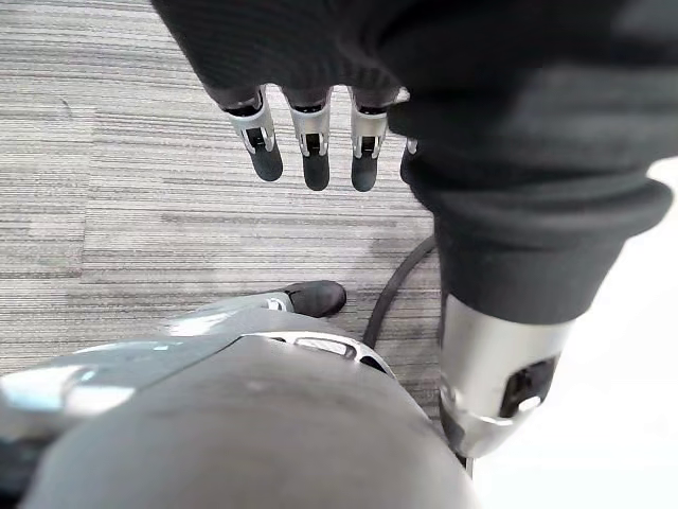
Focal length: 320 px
1. If I'm looking through this camera, how far away is point (392,97)? Use a full sentence.
Judging by eye, point (392,97) is 129 mm from the camera.
2. What is the true 3D distance from point (75,209) to point (557,252)? Tell me briefly.
Straight-line distance, point (75,209) to point (557,252): 710 mm.
3. Between point (557,252) and point (106,161), what's closest to the camera? Use a full sentence.
In this photo, of point (557,252) and point (106,161), the one closer to the camera is point (557,252).
4. Distance between point (392,97) and point (130,419) please
Use a full sentence.
Measured in 3D, the distance from point (392,97) to point (130,419) is 133 mm.
5. What is the depth value of point (75,209)? Tell me briefly.
The depth of point (75,209) is 549 mm.
6. Depth estimate for point (145,408), please. Tell me briefly.
Point (145,408) lies at roughly 72 mm from the camera.
7. camera to point (48,73) distance pls
Tell me briefly.
The camera is separated from point (48,73) by 556 mm.
8. Does the gap between the lens and point (130,419) exceed 30 mm? Write 1 for yes and 0 for no.
1
